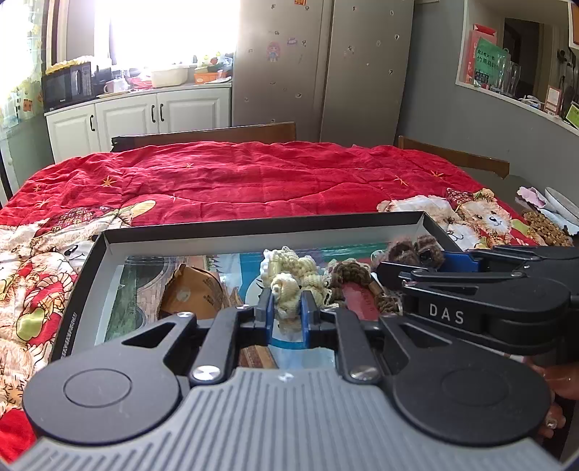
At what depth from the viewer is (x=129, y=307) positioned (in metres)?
0.173

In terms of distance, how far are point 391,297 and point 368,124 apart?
1.340 m

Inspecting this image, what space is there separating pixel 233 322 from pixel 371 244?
0.197 metres

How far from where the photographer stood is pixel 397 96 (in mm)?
1257

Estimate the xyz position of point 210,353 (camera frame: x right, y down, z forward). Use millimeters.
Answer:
(-21, 34, 68)

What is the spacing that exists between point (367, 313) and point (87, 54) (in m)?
2.346

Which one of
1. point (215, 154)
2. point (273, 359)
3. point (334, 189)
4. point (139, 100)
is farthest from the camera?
point (139, 100)

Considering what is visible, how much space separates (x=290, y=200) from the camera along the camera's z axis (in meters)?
0.335

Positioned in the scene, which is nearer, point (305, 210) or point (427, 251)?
point (427, 251)

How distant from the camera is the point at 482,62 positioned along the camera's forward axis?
2.466ft

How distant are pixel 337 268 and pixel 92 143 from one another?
1860mm

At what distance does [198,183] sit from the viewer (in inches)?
13.78

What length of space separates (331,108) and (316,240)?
1.197 m

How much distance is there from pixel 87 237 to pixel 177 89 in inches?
57.33

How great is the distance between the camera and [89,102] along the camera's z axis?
3.979 ft

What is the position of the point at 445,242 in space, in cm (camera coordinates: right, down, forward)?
(15.4, 1.2, 23.0)

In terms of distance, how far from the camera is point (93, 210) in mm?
282

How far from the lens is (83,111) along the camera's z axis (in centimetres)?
122.9

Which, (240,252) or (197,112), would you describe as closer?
(240,252)

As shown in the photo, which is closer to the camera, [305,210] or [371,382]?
[371,382]

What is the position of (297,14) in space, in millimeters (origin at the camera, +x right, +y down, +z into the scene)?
(48, -986, 943)

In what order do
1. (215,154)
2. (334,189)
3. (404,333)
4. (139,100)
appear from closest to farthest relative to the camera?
(404,333), (334,189), (215,154), (139,100)

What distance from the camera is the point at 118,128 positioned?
1371 mm
